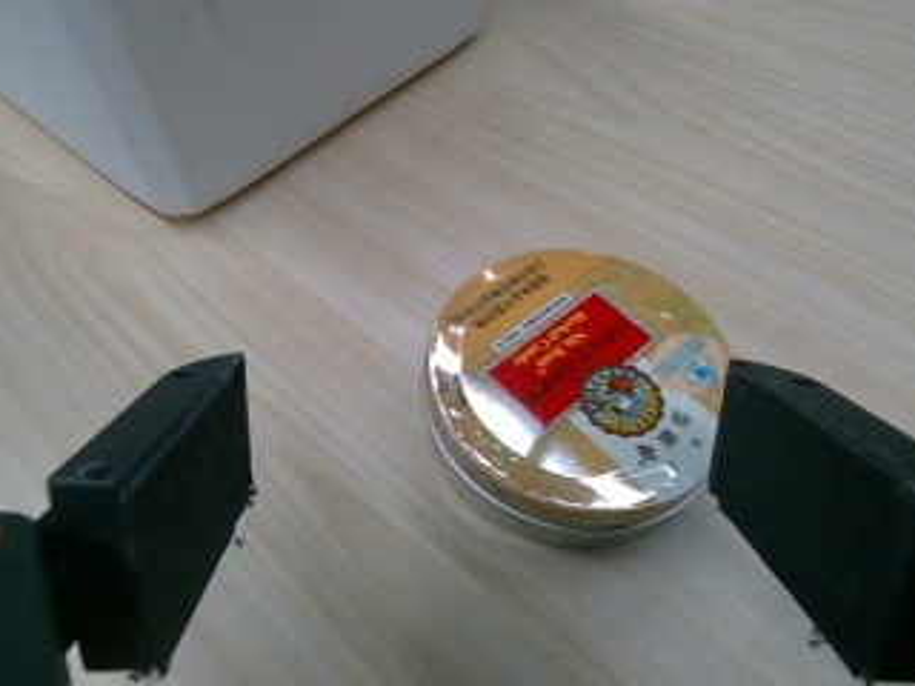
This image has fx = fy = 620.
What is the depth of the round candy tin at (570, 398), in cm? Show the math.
Physical span ~ 7.3 cm
Edges: (546, 542), (595, 251)
Span in pixels = sqrt((595 - 546)**2 + (542 - 251)**2) = 295 px
Distance = focal length * physical span / span in pixels = 620 * 7.3 / 295 = 15.3 cm
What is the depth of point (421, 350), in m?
0.17
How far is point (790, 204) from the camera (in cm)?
20.4
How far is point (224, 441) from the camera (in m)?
0.09
